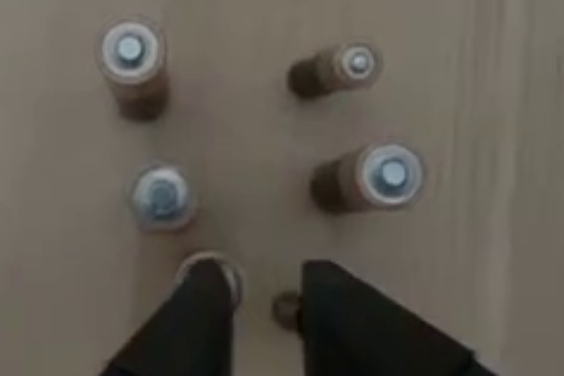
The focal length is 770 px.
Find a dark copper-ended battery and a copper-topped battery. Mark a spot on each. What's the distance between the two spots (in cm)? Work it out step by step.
Dark copper-ended battery: at (132, 53), depth ≈ 14.7 cm
Copper-topped battery: at (343, 67), depth ≈ 15.4 cm
Difference across the image ≈ 4.2 cm
Depth difference = 15.4 - 14.7 = 0.7 cm
Distance = √(difference across the image² + depth difference²) = √(4.2² + 0.7²) = 4.3 cm
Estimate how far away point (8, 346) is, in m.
0.191
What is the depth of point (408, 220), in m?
0.193
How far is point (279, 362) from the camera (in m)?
0.190
